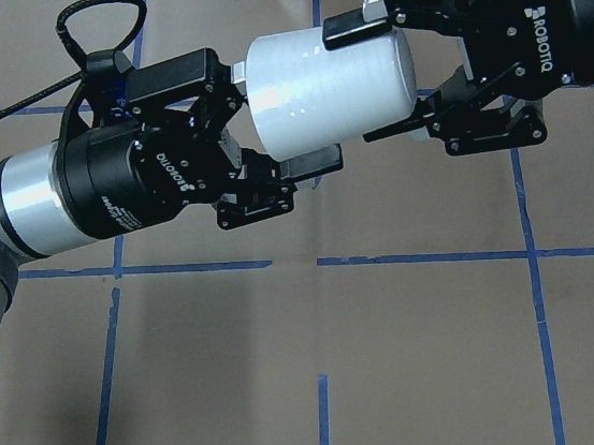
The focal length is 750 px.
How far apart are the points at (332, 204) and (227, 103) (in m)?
0.47
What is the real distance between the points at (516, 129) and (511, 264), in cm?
44.8
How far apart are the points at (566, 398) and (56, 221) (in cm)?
56.4
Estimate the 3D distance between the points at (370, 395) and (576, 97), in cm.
47.1
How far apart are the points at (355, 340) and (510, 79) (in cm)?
47.1
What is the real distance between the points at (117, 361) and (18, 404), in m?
0.12
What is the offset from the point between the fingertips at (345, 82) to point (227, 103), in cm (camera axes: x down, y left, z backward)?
0.9, 7.1, -1.6
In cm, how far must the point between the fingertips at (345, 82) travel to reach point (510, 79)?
9.4
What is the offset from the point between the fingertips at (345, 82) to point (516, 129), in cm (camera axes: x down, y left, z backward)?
2.7, -10.1, -0.2
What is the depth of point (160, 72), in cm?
45.5
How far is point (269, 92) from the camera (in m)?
0.42
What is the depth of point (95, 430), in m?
0.81
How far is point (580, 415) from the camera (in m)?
0.80
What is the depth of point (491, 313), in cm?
84.4
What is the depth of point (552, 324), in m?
0.84
